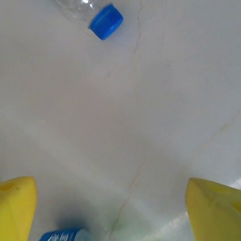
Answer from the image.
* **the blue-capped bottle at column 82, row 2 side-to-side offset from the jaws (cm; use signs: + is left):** 3
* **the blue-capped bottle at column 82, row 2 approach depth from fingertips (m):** 0.16
